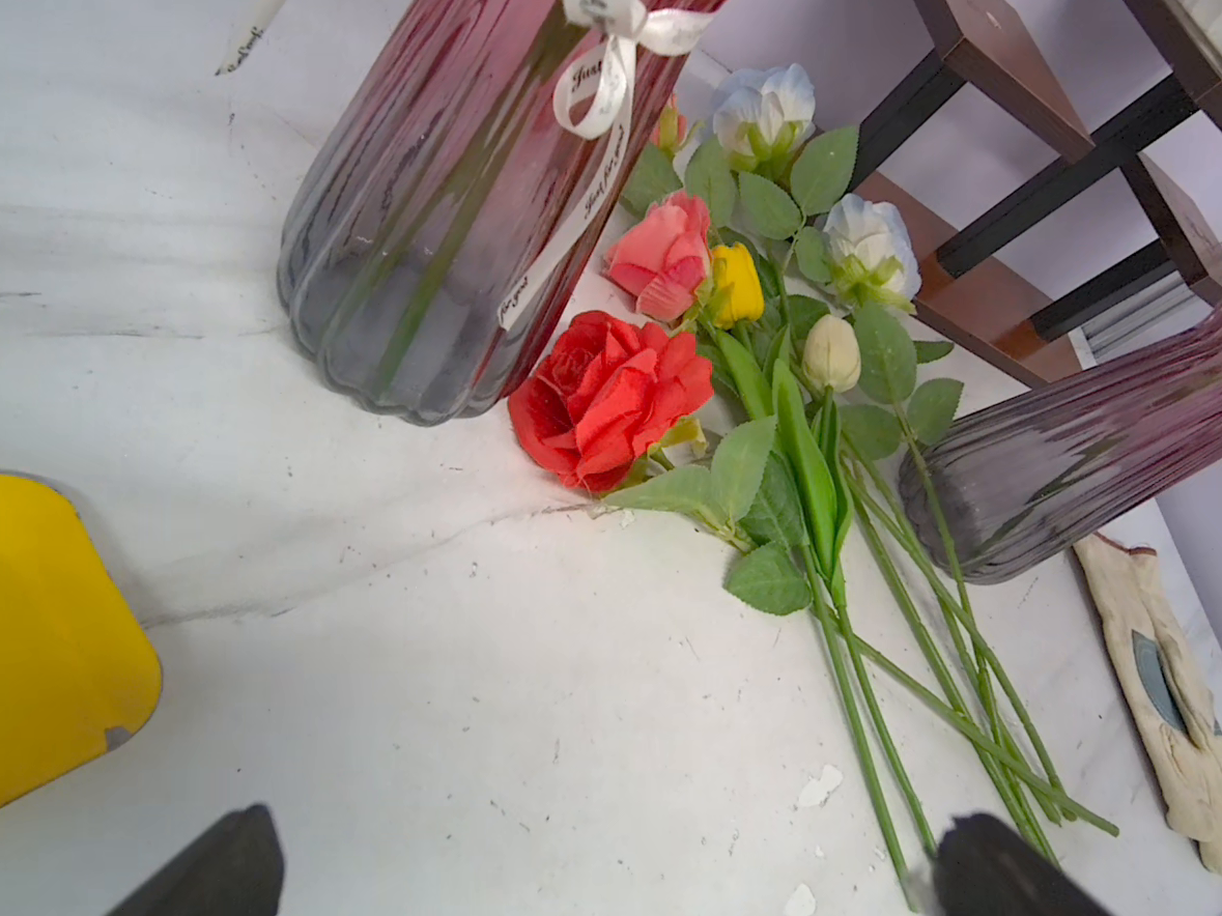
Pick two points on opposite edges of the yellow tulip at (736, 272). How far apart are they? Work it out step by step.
Actual size: about 4.2 cm
Edge pixels: (736, 245), (736, 322)
Size in the image = 322 - 245 = 77 px
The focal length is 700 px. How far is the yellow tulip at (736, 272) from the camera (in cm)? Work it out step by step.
Distance = focal length * actual size / size in the image = 700 * 4.2 / 77 = 38.2 cm
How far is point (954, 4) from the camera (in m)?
0.432
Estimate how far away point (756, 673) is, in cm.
32.6
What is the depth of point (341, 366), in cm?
24.8
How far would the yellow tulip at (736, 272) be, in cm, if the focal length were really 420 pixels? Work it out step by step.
Distance = focal length * actual size / size in the image = 420 * 4.2 / 77 = 22.9 cm
